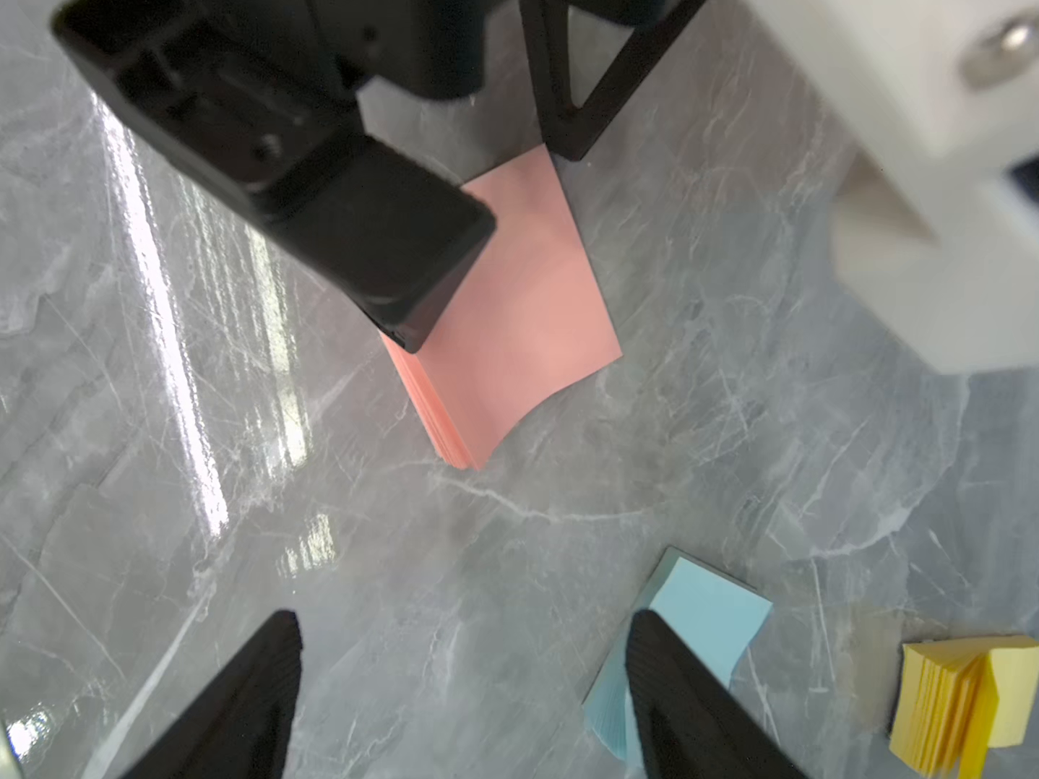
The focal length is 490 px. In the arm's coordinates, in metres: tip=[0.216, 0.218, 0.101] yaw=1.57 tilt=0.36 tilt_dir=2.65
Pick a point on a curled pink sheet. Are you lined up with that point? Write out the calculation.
Curled pink sheet: pixel (520, 337)
Spot straight below the gripper: (425, 466)
Error right in the picture ~ 0.033 m
Error up in the picture ~ 0.046 m
Picture right, in the arm's axes = (cos(yaw), sin(yaw)) = (cos(1.57), sin(1.57)) = (0.001, 1.000)
Picture up, in the arm's axes = (-sin(yaw), cos(yaw)) = (-1.000, 0.001)
Move = error right * picture right + error up * picture up = 0.033 * (0.001, 1.000) + 0.046 * (-1.000, 0.001) = (-0.046, 0.033) m
New position = tip + move = (0.216, 0.218) + (-0.046, 0.033) = (0.170, 0.251) m
Length of the move = sqrt((-0.046)**2 + 0.033**2) = 0.057 m
Lined up (within 0.02 m)? 0.057 >= 0.02, so no
